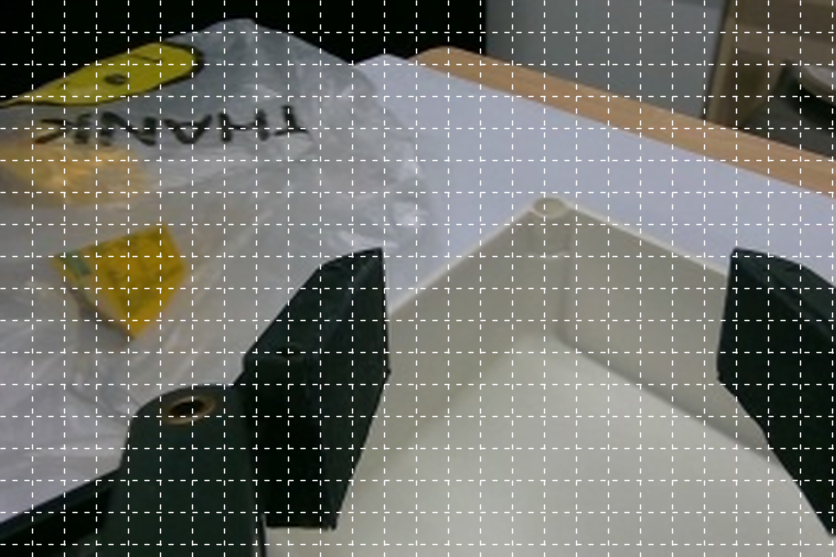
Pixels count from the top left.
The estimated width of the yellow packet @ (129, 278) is 6 cm.
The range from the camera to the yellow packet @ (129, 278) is 31 cm.
